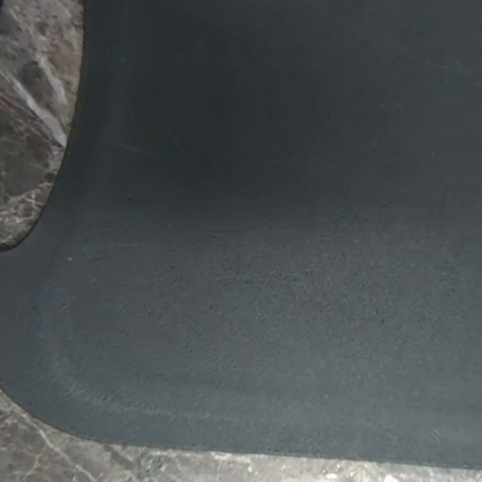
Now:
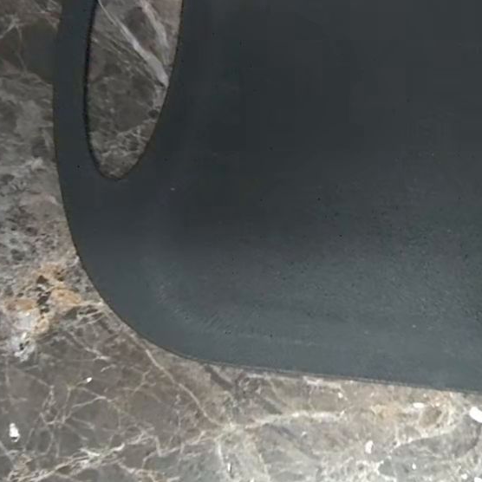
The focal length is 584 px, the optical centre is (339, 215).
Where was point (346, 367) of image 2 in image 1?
[256, 440]
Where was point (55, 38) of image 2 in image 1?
out of view
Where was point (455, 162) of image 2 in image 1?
[372, 225]
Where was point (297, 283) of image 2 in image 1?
[205, 354]
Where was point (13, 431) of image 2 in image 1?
out of view
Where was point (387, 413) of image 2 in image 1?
out of view
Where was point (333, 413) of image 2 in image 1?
out of view
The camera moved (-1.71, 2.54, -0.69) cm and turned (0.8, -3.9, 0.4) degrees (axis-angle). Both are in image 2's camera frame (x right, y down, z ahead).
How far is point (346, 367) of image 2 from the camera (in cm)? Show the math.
In image 1: (256, 440)
Lens distortion: small, but non-square pixels can throw off triangulation
Estimated depth ≈ 21.0 cm
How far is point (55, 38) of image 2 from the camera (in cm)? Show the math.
In image 1: out of view, so can't triangulate
Estimated depth ≈ 20.5 cm
